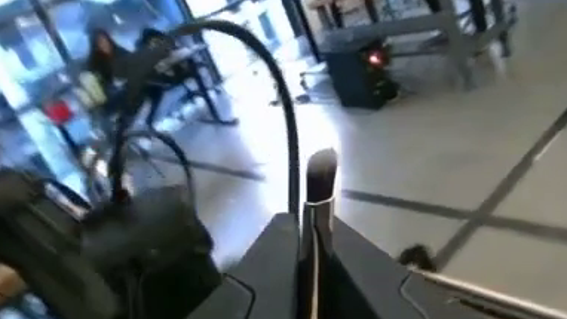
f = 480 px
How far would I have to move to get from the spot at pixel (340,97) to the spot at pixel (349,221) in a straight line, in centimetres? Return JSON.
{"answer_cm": 166.9}
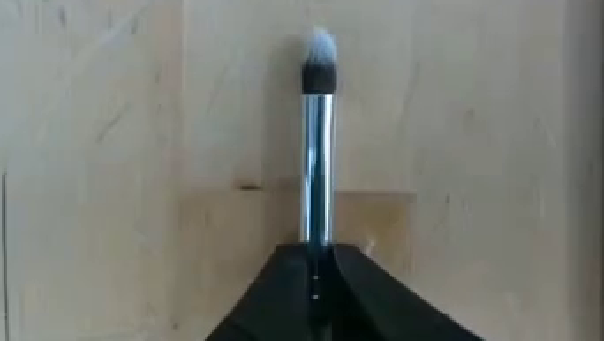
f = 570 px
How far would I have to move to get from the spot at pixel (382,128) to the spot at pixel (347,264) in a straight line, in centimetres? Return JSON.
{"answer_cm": 2.0}
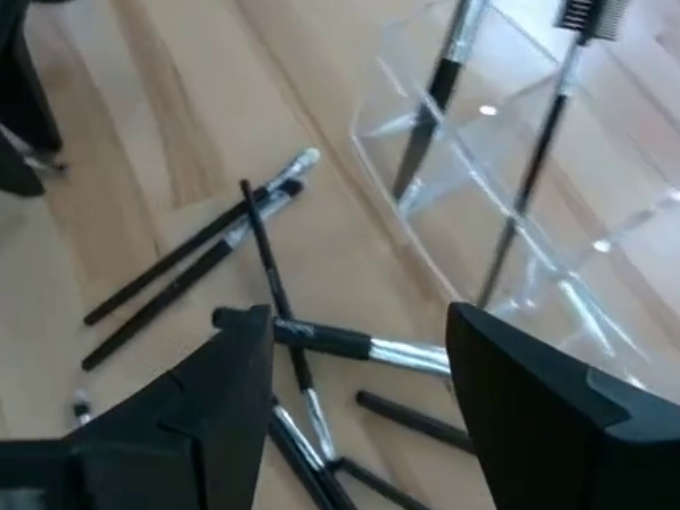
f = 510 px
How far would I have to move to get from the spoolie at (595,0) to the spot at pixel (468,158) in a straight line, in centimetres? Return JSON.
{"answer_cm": 10.3}
